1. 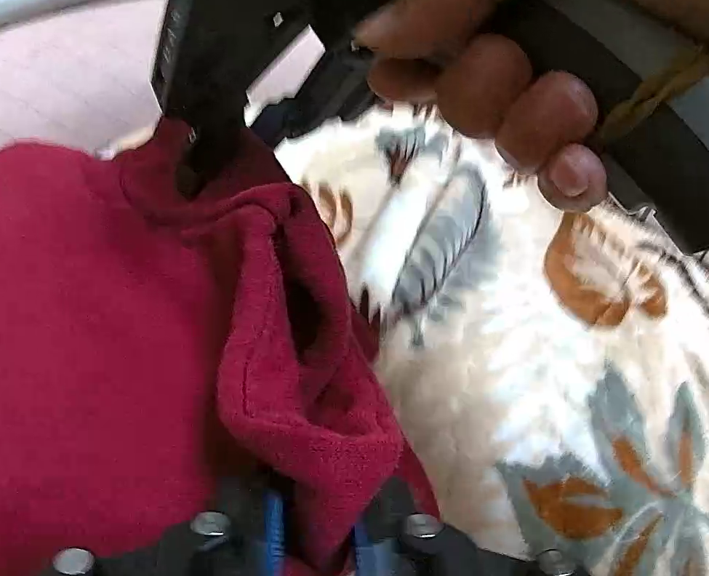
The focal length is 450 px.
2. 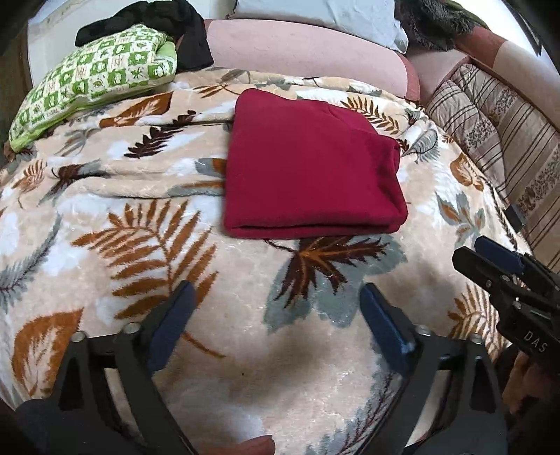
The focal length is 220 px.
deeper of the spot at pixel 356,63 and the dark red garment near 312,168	spot at pixel 356,63
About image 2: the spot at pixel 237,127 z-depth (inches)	9.2
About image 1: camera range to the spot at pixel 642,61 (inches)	2.9
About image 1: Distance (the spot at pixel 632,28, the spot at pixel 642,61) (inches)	0.3
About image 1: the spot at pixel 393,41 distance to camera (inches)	4.0
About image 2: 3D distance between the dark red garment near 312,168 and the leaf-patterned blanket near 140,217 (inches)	6.9
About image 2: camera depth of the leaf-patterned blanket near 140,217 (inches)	7.3
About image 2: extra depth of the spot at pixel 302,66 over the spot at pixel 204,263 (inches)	11.1
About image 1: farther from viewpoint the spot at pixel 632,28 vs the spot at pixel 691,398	spot at pixel 691,398
